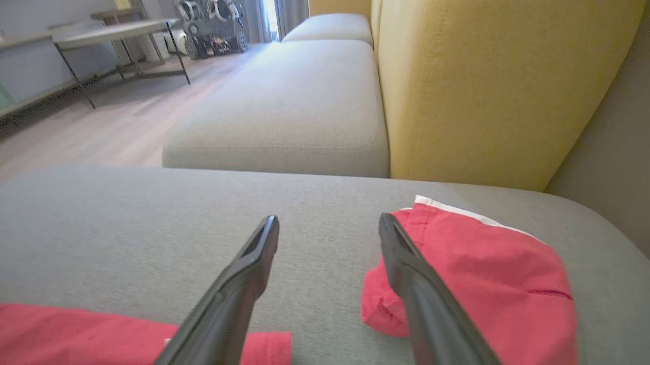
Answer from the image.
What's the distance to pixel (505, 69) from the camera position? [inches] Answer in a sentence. In this image, the depth of pixel (505, 69) is roughly 13.8 in.
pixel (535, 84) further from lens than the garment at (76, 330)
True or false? true
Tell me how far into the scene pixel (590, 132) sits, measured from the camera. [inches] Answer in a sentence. From the viewpoint of this photo, pixel (590, 132) is 15.5 in away.
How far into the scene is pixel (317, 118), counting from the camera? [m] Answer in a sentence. The camera is separated from pixel (317, 118) by 0.591 m.
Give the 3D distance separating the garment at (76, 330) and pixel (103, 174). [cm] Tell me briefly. Straight-line distance, the garment at (76, 330) to pixel (103, 174): 34.6 cm.
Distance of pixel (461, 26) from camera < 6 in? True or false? false
